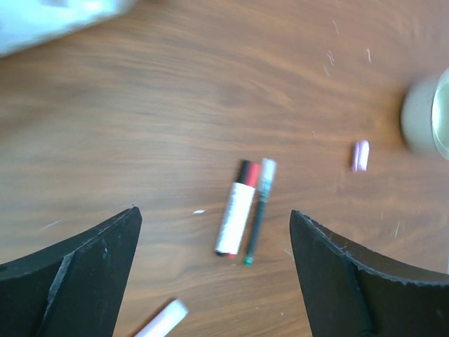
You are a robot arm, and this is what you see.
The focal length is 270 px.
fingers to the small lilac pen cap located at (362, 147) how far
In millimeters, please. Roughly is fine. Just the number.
365
